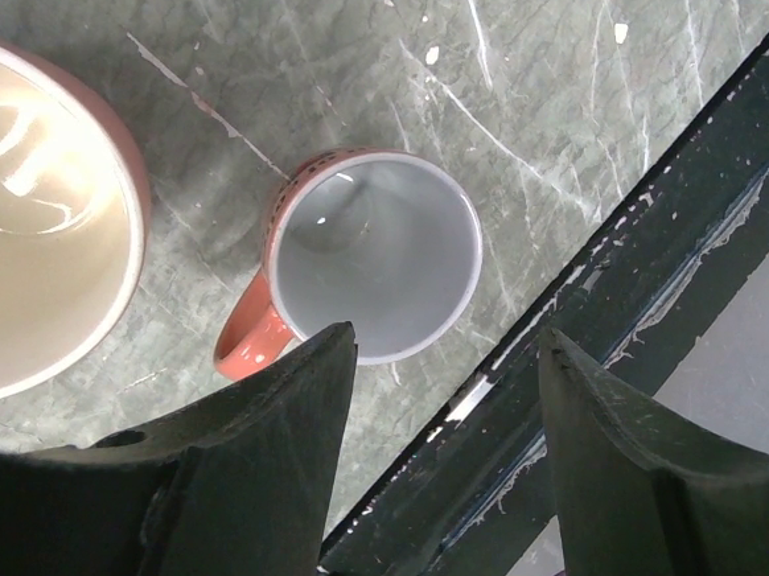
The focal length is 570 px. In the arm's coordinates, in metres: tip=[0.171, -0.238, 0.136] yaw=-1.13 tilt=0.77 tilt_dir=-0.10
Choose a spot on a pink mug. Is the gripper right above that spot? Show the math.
Pink mug: at (370, 262)
Going straight down, the gripper lands at: (335, 251)
Gap right in the image ≈ 0.012 m
Gap up in the image ≈ -0.005 m
Image right, in the arm's axes = (cos(yaw), sin(yaw)) = (cos(-1.13), sin(-1.13)) = (0.427, -0.904)
Image up, in the arm's axes = (-sin(yaw), cos(yaw)) = (0.904, 0.427)
Move = gap right × image right + gap up × image up = 0.012 × (0.427, -0.904) + (-0.005) × (0.904, 0.427) = (0.001, -0.013) m
New position = tip + move = (0.171, -0.238) + (0.001, -0.013) = (0.172, -0.251) m
Distance to move = √(0.001² + (-0.013)²) = 0.013 m
Lined up (within 0.02 m)? 0.013 < 0.02, so yes
